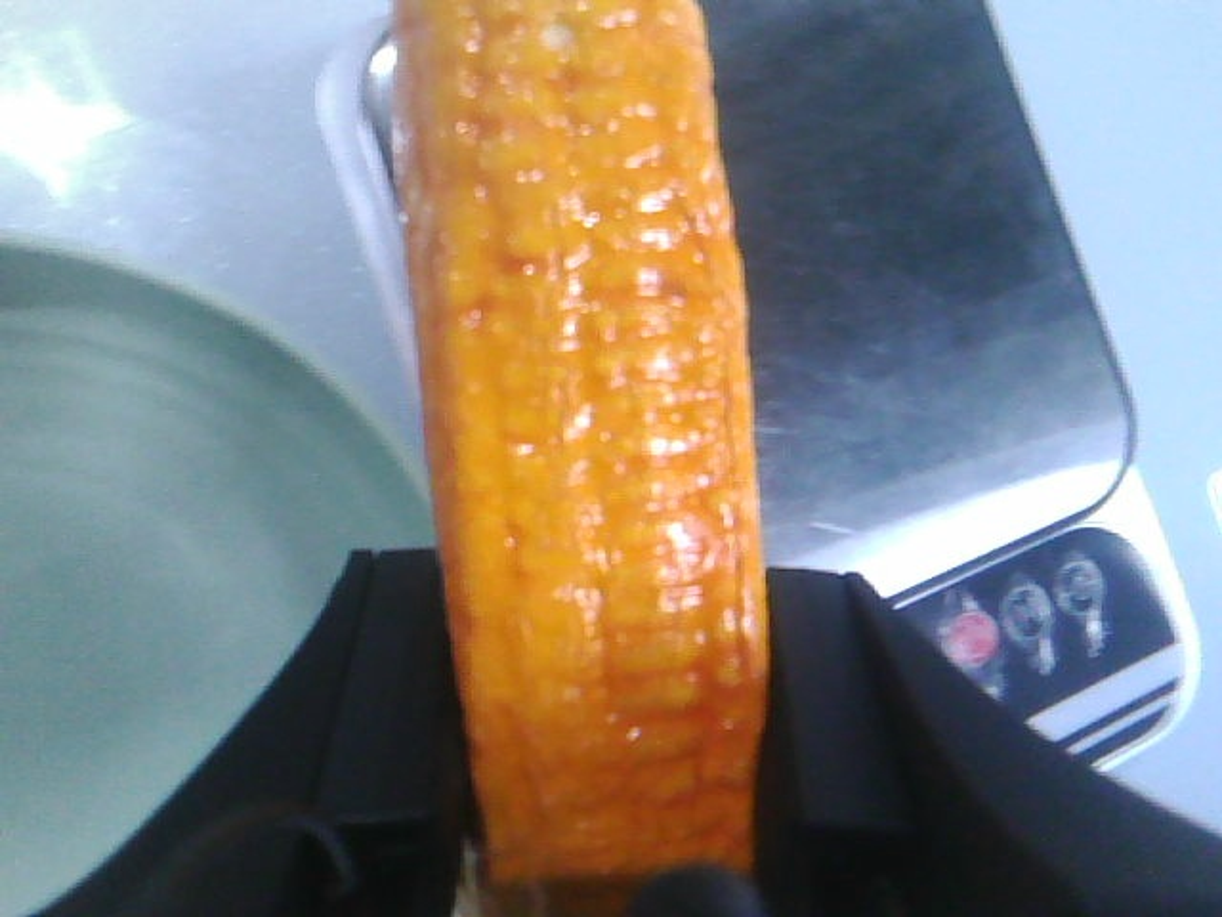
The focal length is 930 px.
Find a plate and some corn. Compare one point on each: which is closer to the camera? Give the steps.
Plate: pixel (170, 575), depth ≈ 18.6 cm
Corn: pixel (585, 419), depth ≈ 9.0 cm
Comparison: 9.0 < 18.6
Closer to the camera: corn
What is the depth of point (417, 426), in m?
0.203
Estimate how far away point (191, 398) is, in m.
0.188
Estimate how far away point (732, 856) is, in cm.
9.4
